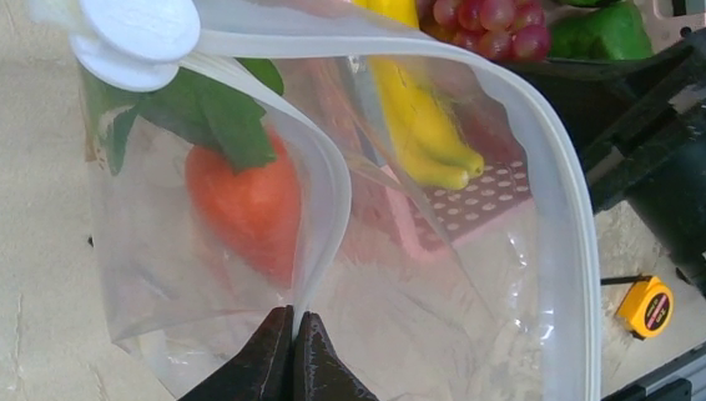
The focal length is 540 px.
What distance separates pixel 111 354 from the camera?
309 mm

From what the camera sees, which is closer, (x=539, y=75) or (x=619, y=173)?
(x=619, y=173)

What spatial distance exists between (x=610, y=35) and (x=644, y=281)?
11.07 inches

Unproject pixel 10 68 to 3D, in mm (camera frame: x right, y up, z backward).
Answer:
(-174, 67, -265)

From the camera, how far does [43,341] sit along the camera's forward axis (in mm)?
290

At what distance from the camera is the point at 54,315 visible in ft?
0.95

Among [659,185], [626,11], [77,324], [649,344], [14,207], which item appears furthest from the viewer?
[649,344]

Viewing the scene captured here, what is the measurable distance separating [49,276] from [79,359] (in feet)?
0.17

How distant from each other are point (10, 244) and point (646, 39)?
439 millimetres

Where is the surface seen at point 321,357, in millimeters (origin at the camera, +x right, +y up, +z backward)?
(-6, -30, -103)

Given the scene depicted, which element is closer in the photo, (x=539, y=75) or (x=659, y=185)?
(x=659, y=185)

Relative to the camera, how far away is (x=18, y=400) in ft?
0.94

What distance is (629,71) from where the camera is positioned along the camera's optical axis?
0.24 m

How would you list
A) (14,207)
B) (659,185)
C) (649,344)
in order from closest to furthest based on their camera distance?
(659,185), (14,207), (649,344)

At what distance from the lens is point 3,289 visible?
0.907 feet

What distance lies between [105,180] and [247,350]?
0.725 ft

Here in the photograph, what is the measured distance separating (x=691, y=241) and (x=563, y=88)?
93 millimetres

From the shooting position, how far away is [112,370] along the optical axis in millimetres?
312

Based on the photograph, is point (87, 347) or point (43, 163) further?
point (87, 347)

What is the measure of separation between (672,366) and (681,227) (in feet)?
1.61

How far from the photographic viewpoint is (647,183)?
0.23 m

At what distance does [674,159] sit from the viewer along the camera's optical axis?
0.725 ft

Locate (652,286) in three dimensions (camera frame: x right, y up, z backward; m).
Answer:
(0.297, -0.086, -0.544)
